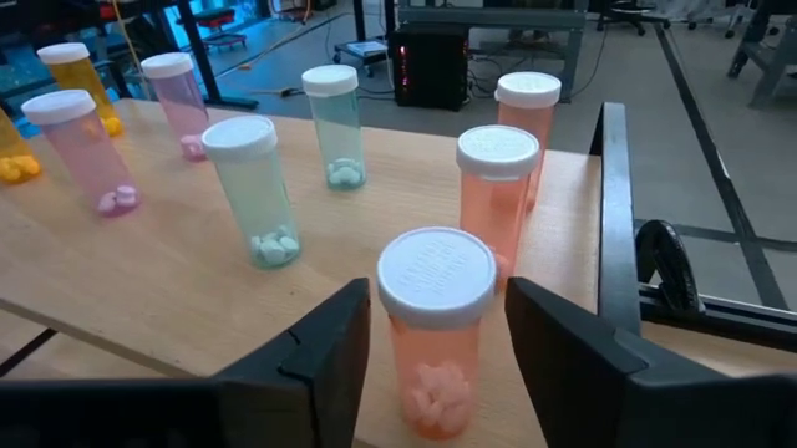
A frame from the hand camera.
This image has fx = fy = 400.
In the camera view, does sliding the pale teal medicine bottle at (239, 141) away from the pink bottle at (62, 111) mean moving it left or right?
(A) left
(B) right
B
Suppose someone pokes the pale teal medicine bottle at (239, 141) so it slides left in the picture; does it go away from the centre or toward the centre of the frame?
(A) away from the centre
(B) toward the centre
A
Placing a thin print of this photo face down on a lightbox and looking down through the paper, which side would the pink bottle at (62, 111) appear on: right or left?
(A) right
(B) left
A
